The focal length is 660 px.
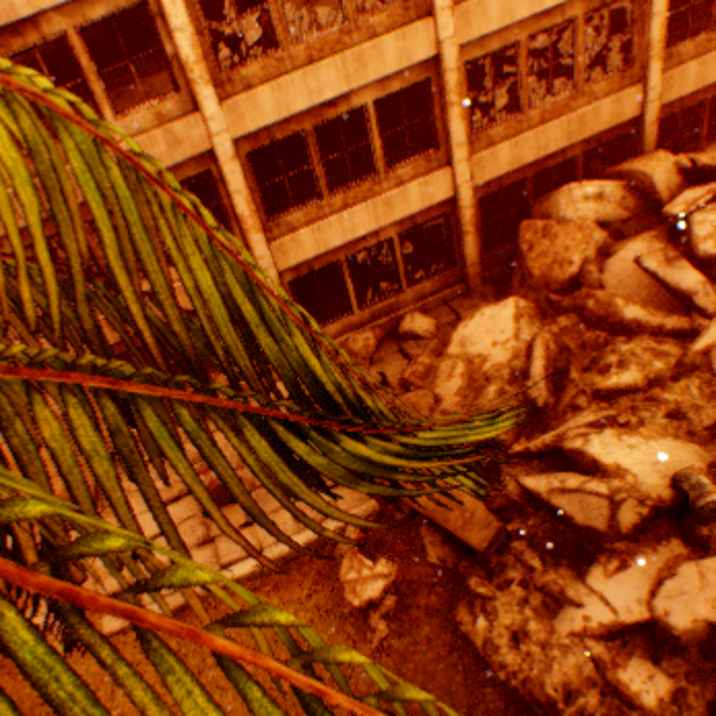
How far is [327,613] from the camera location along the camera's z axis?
11.3 metres

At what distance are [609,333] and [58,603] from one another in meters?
14.4

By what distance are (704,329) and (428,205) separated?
6.51 m

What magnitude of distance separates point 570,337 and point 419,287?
439 cm

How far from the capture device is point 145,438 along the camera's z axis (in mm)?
2793

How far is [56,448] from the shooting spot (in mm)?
2129

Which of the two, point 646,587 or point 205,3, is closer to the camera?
point 646,587

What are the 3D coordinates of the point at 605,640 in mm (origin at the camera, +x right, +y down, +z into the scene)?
(3841, 4455, 10110)

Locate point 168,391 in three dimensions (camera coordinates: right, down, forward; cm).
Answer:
(-69, 13, 233)

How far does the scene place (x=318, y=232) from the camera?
605 inches

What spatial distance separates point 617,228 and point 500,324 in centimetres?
400

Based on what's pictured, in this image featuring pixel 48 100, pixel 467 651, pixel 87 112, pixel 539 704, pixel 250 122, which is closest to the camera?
pixel 48 100

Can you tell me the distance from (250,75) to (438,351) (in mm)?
7168

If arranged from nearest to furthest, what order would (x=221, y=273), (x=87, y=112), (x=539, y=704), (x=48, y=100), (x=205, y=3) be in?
(x=48, y=100) → (x=87, y=112) → (x=221, y=273) → (x=539, y=704) → (x=205, y=3)

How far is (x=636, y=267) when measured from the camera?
49.8 feet

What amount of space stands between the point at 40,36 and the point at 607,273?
12030 millimetres

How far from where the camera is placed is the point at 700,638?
960cm

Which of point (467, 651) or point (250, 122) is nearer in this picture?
point (467, 651)

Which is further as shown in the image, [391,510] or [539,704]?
[391,510]

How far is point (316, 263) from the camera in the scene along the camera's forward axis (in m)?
15.9

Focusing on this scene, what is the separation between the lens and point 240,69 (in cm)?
1334

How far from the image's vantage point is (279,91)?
13647 millimetres

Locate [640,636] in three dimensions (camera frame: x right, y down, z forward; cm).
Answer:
(435, 436, 1008)
